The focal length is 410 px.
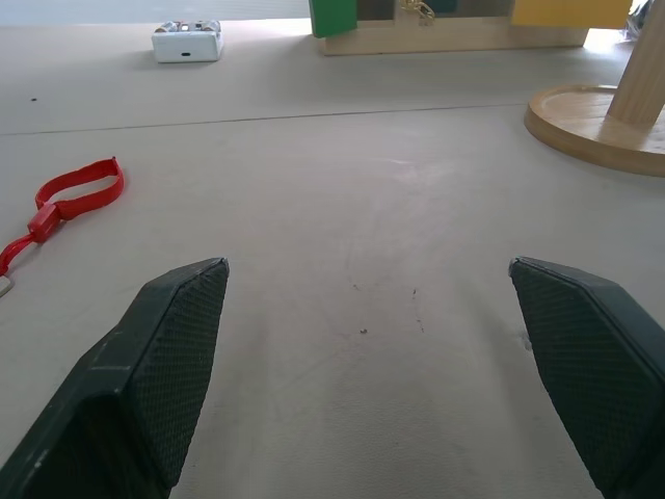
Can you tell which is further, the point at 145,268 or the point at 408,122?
the point at 408,122

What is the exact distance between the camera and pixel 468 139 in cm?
26.0

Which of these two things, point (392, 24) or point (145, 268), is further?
point (392, 24)

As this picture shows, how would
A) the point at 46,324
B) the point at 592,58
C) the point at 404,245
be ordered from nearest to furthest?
the point at 46,324, the point at 404,245, the point at 592,58

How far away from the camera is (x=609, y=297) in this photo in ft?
0.23

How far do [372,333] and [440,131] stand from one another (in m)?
0.18

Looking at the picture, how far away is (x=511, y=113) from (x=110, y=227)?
0.27 m

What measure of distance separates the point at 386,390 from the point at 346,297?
0.04 metres

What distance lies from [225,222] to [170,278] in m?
0.10

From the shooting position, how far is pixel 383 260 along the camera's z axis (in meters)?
0.16

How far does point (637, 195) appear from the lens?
205 millimetres

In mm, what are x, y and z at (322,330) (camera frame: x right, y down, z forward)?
(-3, 26, 133)

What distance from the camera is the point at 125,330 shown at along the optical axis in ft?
0.21

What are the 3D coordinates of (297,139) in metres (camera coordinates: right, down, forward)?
(-0.022, -0.070, 0.258)

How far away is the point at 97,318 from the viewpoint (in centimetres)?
13.7

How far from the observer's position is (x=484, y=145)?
0.833ft

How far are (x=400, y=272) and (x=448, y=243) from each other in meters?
0.03

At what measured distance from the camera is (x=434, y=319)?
0.14 m

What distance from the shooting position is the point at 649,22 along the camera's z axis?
0.23 metres

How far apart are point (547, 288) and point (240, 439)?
0.267 ft

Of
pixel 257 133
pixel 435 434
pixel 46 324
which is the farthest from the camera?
pixel 257 133

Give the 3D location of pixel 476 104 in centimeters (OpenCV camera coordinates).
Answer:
(11.1, -11.3, 31.5)

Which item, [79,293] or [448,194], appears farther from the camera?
[448,194]
